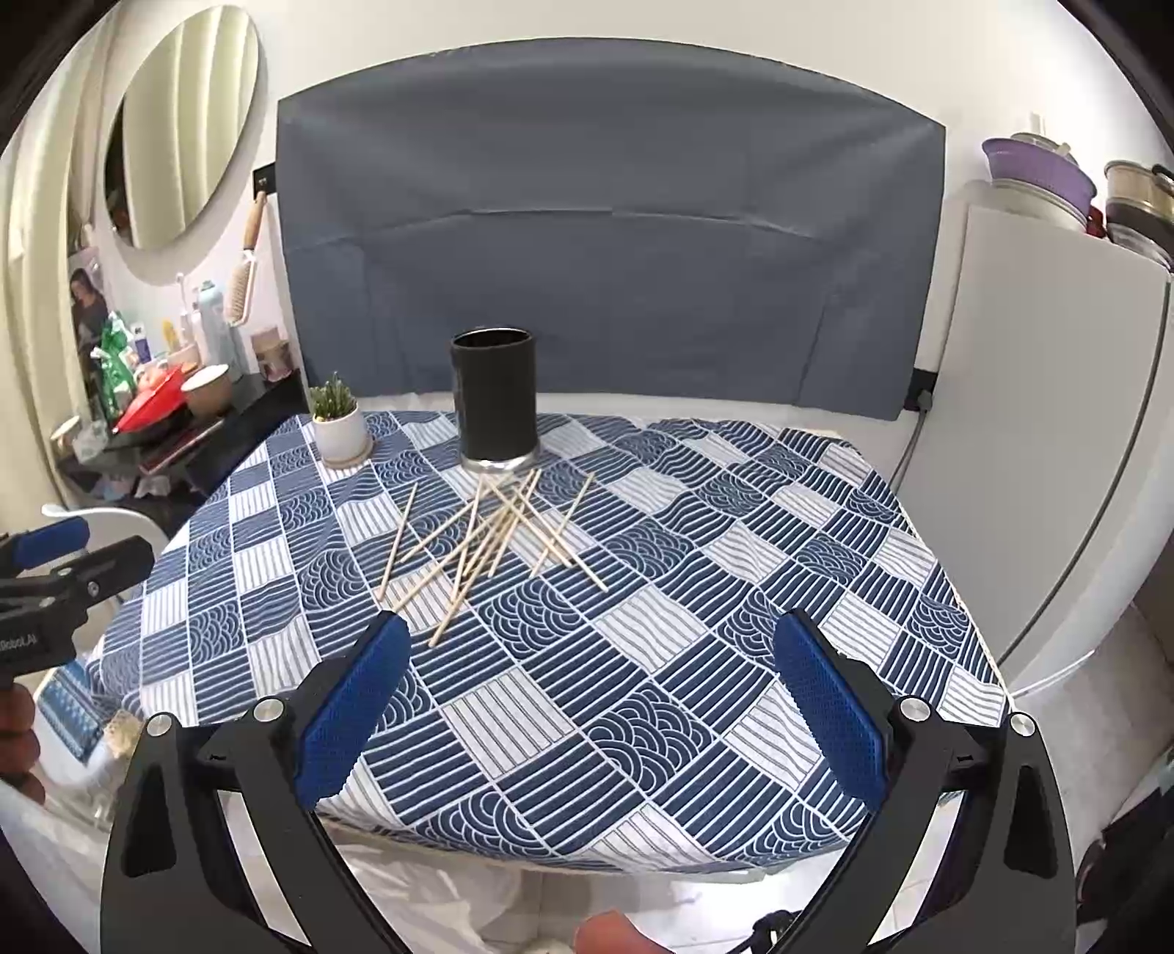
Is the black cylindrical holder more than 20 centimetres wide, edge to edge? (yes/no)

no

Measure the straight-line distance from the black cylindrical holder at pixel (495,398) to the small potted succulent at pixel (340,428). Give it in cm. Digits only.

23

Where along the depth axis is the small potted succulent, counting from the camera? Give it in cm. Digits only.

55

